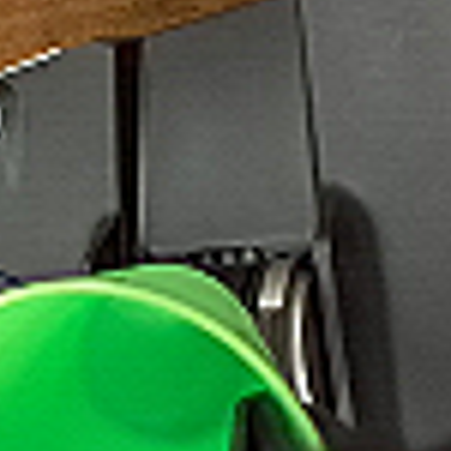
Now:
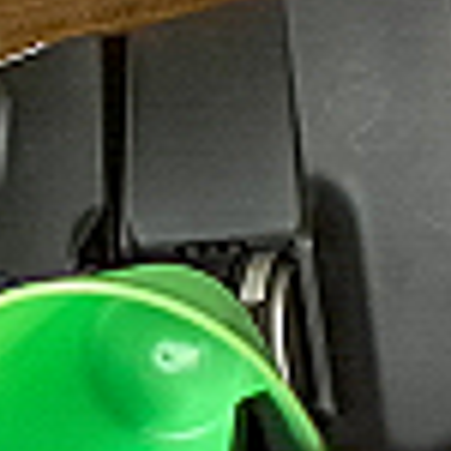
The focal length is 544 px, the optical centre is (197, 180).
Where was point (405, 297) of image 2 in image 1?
[425, 305]
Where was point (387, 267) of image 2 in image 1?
[406, 275]
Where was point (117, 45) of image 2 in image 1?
[130, 51]
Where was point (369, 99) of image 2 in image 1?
[387, 105]
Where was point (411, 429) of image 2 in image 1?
[432, 440]
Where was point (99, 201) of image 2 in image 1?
[112, 206]
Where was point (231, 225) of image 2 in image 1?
[246, 231]
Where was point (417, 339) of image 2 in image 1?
[437, 348]
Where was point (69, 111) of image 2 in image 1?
[82, 116]
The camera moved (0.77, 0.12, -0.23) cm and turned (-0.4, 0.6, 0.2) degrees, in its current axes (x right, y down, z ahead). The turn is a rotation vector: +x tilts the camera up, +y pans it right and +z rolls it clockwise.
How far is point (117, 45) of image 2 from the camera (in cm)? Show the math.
Same point in image 1: (130, 51)
Lens distortion: small
Without the rotation = (130, 51) rotated by (0.4, -0.6, -0.2) degrees = (124, 47)
Parallax in x = 124 - 117 = 7 px, too small to triangulate
Depth: about 57.0 cm
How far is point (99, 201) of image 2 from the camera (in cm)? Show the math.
Same point in image 1: (112, 206)
Lens distortion: small
Without the rotation = (112, 206) rotated by (0.4, -0.6, -0.2) degrees = (106, 203)
Parallax in x = 106 - 99 = 7 px, too small to triangulate
Depth: about 51.9 cm
